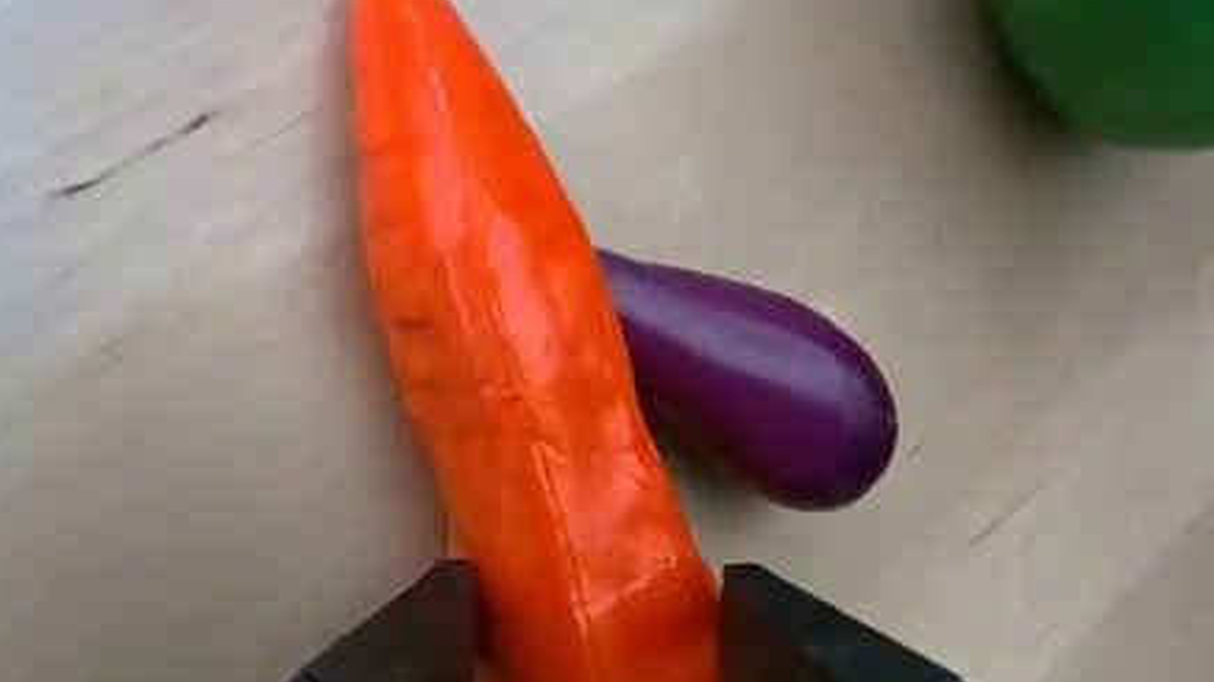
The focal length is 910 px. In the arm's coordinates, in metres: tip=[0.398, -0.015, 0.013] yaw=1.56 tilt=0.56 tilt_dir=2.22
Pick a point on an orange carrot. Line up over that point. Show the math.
Orange carrot: at (535, 410)
Spot straight below the gripper: (571, 599)
Gap right in the picture ~ -0.006 m
Gap up in the picture ~ 0.023 m
Picture right, in the arm's axes = (cos(yaw), sin(yaw)) = (cos(1.56), sin(1.56)) = (0.011, 1.000)
Picture up, in the arm's axes = (-sin(yaw), cos(yaw)) = (-1.000, 0.011)
Move = gap right * picture right + gap up * picture up = -0.006 * (0.011, 1.000) + 0.023 * (-1.000, 0.011) = (-0.023, -0.006) m
Goal = tip + move = (0.398, -0.015) + (-0.023, -0.006) = (0.375, -0.021) m
Length of the move = sqrt((-0.023)**2 + (-0.006)**2) = 0.024 m
Lined up already (within 0.02 m)? 0.024 >= 0.02, so no
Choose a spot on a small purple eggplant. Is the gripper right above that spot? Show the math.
Small purple eggplant: at (758, 377)
Spot straight below the gripper: (571, 599)
Gap right in the picture ~ 0.035 m
Gap up in the picture ~ 0.027 m
Picture right, in the arm's axes = (cos(yaw), sin(yaw)) = (cos(1.56), sin(1.56)) = (0.011, 1.000)
Picture up, in the arm's axes = (-sin(yaw), cos(yaw)) = (-1.000, 0.011)
Move = gap right * picture right + gap up * picture up = 0.035 * (0.011, 1.000) + 0.027 * (-1.000, 0.011) = (-0.027, 0.035) m
Goal = tip + move = (0.398, -0.015) + (-0.027, 0.035) = (0.371, 0.020) m
Length of the move = sqrt((-0.027)**2 + 0.035**2) = 0.044 m
Lined up (within 0.02 m)? 0.044 >= 0.02, so no
